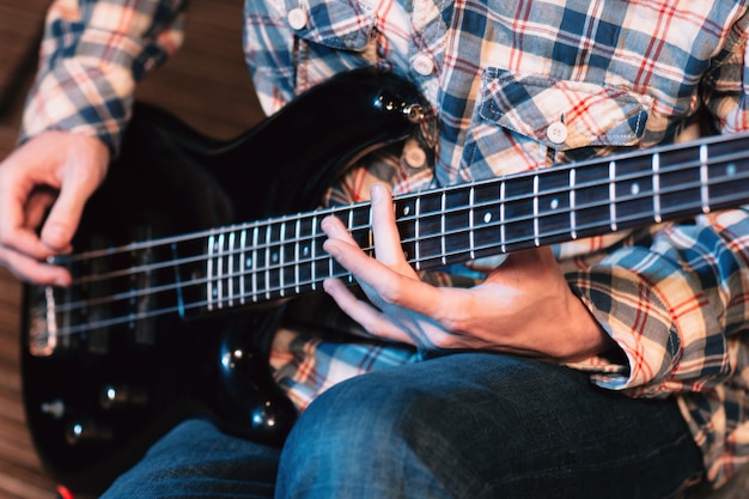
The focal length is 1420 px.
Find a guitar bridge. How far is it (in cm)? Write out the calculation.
Position in the image: (43, 322)
Edge pixels: (42, 356), (43, 286)
Size in pixels = √((43 - 42)² + (356 - 286)²) = 70 px
Physical size ≈ 6.3 cm
Distance from the camera = focal length · physical size / size in pixels = 1420 · 6.3 / 70 = 127.8 cm
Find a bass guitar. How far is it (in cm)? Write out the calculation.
Position in the image: (189, 278)
Edge pixels: (46, 464), (361, 70)
Size in pixels = √((361 - 46)² + (464 - 70)²) = 504 px
Physical size ≈ 43.0 cm
Distance from the camera = focal length · physical size / size in pixels = 1420 · 43.0 / 504 = 121.2 cm
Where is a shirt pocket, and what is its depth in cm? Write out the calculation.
Position in the image: (562, 110)
Edge pixels: (480, 97), (645, 122)
Size in pixels = √((645 - 480)² + (122 - 97)²) = 167 px
Physical size ≈ 12.5 cm
Distance from the camera = focal length · physical size / size in pixels = 1420 · 12.5 / 167 = 106.3 cm
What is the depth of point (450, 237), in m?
0.977
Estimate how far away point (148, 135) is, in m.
1.262
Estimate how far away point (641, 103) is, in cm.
104.5
